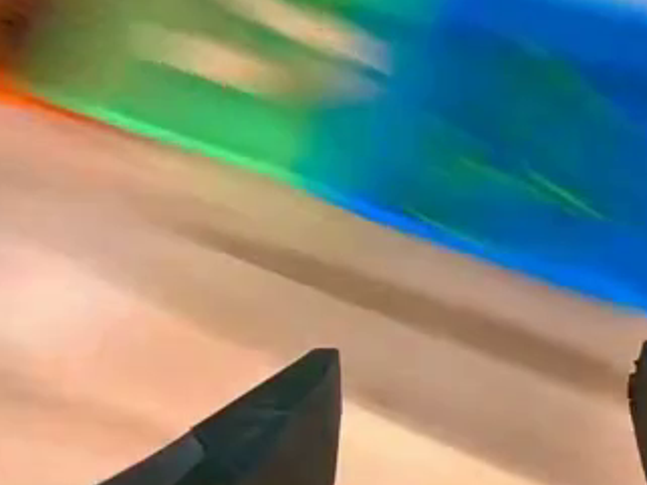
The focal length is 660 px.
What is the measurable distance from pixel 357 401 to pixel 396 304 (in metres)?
0.049

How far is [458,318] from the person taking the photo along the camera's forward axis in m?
0.300

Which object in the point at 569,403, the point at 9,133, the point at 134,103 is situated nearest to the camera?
the point at 569,403

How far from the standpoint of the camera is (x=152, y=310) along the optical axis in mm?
367

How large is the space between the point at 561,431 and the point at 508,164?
0.125 meters

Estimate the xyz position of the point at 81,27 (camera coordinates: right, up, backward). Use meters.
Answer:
(-0.134, 0.122, -0.402)

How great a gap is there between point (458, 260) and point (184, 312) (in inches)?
5.80

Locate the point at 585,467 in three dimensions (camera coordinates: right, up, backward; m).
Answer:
(0.111, -0.096, -0.263)

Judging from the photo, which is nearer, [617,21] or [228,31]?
[617,21]

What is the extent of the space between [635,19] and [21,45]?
342 mm

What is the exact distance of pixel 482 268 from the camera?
0.302 m

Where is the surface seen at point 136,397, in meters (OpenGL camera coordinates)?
(-0.095, -0.081, -0.357)

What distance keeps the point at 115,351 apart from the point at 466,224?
0.199 metres

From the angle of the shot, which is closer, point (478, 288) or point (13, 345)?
point (478, 288)

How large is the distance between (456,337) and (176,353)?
148 mm

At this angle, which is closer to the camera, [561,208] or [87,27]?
[561,208]

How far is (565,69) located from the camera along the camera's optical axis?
0.961 ft

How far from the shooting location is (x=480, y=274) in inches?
11.87

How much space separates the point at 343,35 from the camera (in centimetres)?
33.2

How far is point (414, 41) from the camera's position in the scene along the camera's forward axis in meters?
0.305

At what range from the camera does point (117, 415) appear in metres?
0.358

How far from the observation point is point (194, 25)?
0.366 meters

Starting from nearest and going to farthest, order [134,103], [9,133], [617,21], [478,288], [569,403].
[617,21]
[569,403]
[478,288]
[134,103]
[9,133]
